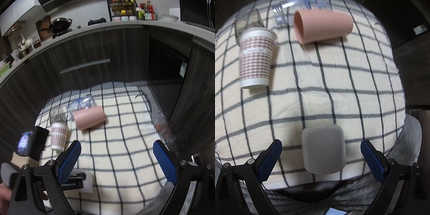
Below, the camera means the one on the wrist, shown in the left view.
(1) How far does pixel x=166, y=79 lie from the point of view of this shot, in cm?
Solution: 63.7 cm
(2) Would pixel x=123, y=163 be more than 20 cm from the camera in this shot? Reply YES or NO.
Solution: YES
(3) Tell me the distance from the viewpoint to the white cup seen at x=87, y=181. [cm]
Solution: 21.2 cm
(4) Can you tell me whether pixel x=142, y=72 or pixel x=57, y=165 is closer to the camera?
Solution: Pixel x=57, y=165
